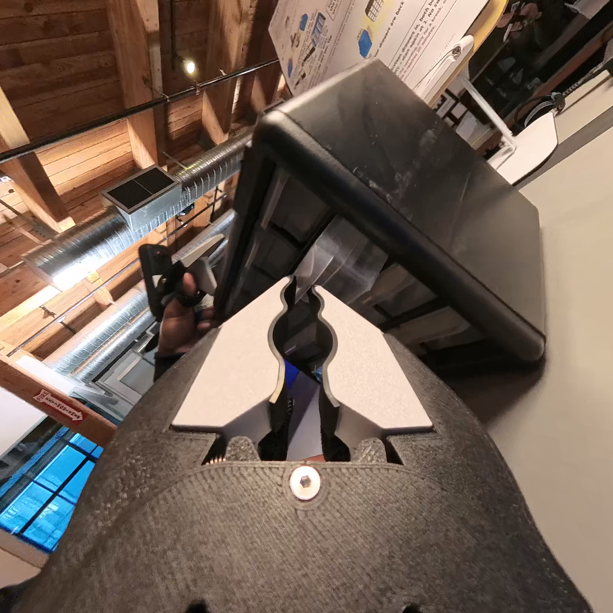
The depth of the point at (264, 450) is 0.36 meters.
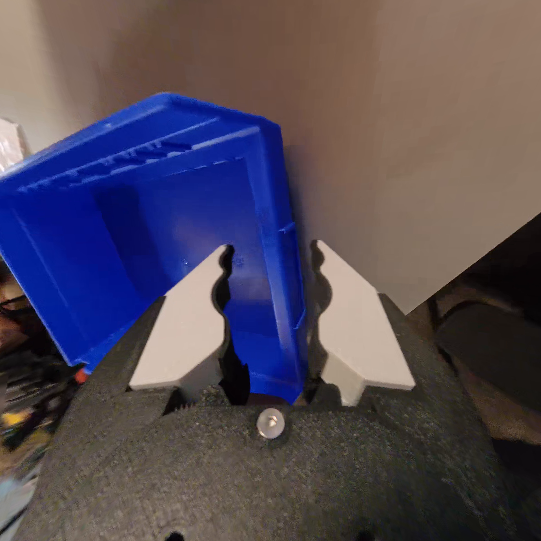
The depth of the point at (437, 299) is 0.30 meters.
